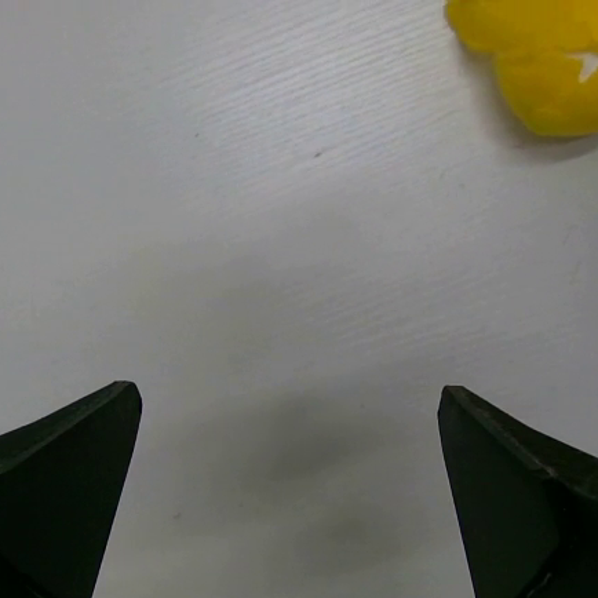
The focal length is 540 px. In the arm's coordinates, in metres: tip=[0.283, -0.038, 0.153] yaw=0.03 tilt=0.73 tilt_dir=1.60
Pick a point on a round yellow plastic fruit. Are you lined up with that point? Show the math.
Round yellow plastic fruit: at (578, 62)
Spot straight below the gripper: (298, 327)
Gap right in the image ≈ 0.113 m
Gap up in the image ≈ 0.115 m
Image right, in the arm's axes = (cos(yaw), sin(yaw)) = (cos(0.03), sin(0.03)) = (1.000, 0.030)
Image up, in the arm's axes = (-sin(yaw), cos(yaw)) = (-0.030, 1.000)
Move = gap right × image right + gap up × image up = 0.113 × (1.000, 0.030) + 0.115 × (-0.030, 1.000) = (0.110, 0.118) m
New position = tip + move = (0.283, -0.038) + (0.110, 0.118) = (0.393, 0.080) m
Length of the move = √(0.110² + 0.118²) = 0.161 m
Lined up (within 0.02 m)? 0.161 ≥ 0.02, so no
